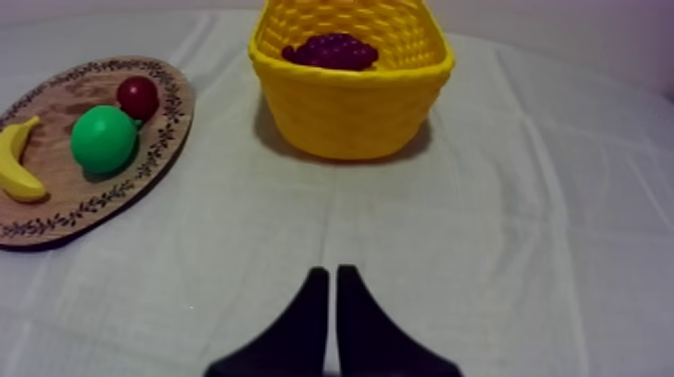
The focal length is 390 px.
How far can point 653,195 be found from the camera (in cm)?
38.2

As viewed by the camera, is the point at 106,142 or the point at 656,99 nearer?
the point at 106,142

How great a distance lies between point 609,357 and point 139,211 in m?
0.42

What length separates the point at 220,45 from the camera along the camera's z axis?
1.635ft

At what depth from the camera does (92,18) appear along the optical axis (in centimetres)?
56.0

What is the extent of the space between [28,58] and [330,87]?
582 millimetres

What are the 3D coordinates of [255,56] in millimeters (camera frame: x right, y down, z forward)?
(-72, -105, 288)

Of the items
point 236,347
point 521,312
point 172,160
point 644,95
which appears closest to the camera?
point 236,347

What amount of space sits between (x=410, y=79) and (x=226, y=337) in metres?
0.23

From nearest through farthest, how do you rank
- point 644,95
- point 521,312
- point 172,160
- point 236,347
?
point 236,347 → point 521,312 → point 172,160 → point 644,95

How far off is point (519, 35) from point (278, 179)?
47.8cm

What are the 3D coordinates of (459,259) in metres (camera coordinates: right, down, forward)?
(0.091, 0.056, 0.305)

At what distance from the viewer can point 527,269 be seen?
0.992 ft

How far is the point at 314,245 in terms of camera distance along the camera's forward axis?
0.996 ft

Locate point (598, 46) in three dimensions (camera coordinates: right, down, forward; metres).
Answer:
(0.446, -0.255, 0.557)

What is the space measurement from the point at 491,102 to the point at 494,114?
1.03 inches

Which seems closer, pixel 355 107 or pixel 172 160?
pixel 355 107

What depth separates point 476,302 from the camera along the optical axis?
280 millimetres

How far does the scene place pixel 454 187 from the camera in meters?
0.36

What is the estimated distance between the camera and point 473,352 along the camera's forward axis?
0.25 metres

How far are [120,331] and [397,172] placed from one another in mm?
275

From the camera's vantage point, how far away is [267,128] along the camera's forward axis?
39.0cm

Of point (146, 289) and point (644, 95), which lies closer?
point (146, 289)
